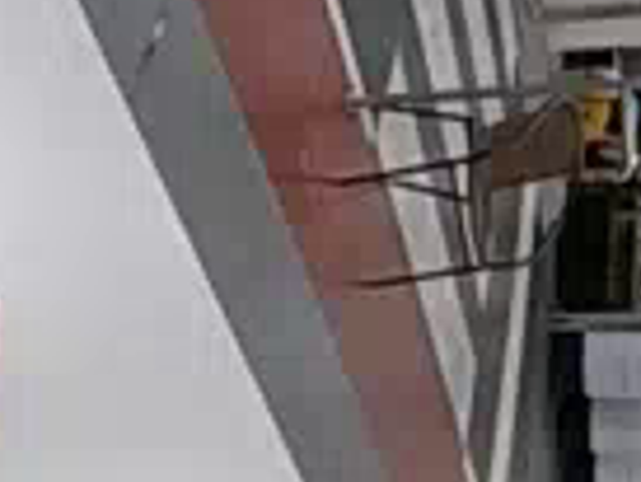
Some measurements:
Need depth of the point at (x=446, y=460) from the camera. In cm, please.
518.5 centimetres
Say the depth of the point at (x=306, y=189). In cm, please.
322.4 centimetres
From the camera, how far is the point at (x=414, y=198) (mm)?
4588 millimetres
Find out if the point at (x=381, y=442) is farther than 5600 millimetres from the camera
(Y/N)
N
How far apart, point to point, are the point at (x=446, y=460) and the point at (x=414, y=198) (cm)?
144.3 centimetres
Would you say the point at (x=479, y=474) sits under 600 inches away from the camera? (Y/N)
Y
